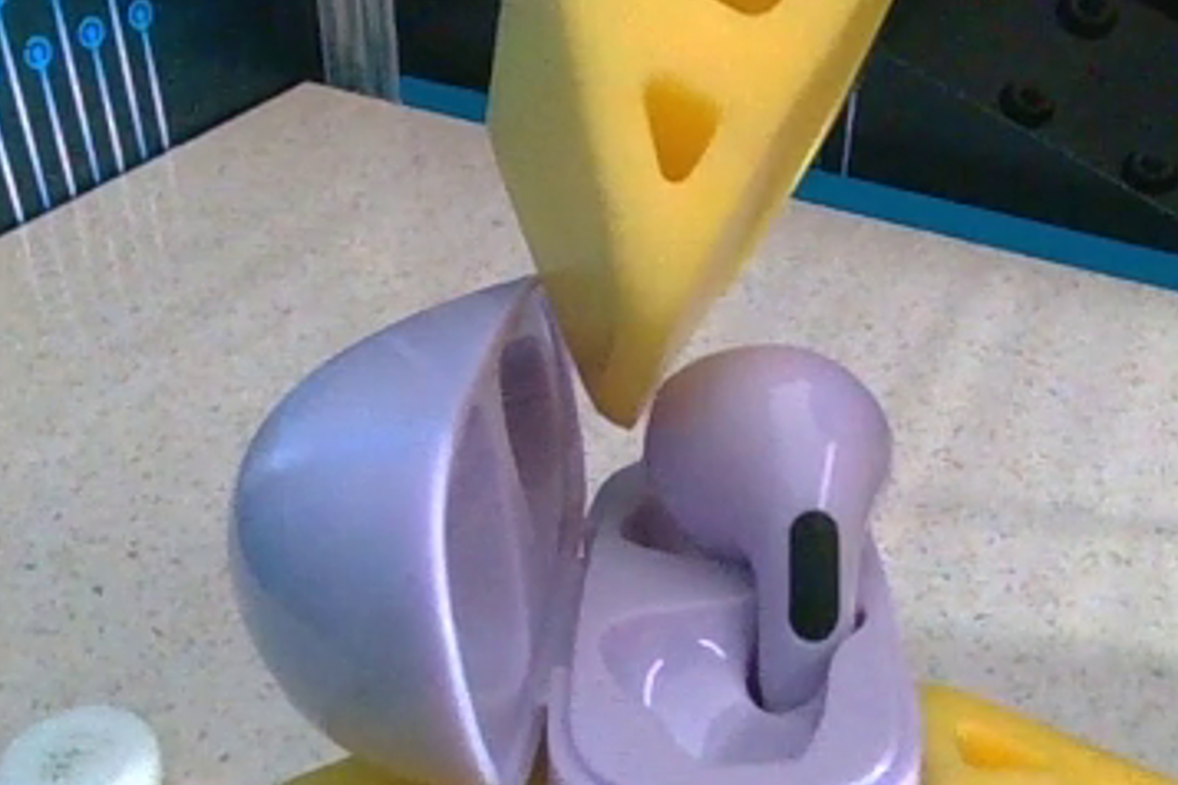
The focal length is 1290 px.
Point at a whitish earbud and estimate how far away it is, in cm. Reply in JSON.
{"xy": [763, 443], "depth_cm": 7.9}
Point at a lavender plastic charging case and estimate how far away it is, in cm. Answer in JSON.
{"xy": [440, 601], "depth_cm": 6.3}
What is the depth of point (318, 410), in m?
0.07
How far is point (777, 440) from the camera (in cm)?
7.9
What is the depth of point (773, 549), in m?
0.08
